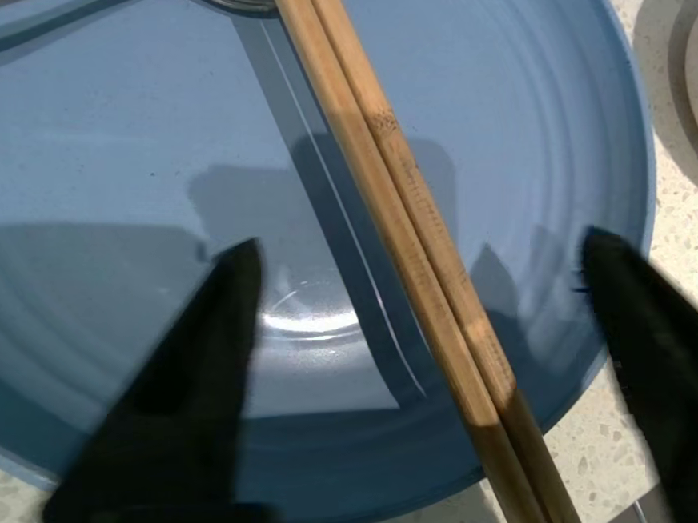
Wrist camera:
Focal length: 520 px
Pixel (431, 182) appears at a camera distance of 15.1 centimeters.
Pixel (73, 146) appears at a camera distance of 13.0 centimeters.
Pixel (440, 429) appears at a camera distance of 12.9 centimeters.
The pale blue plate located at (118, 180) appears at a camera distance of 13.0 centimeters.
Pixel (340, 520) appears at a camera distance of 11.0 centimeters.
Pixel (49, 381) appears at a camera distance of 11.4 centimeters.
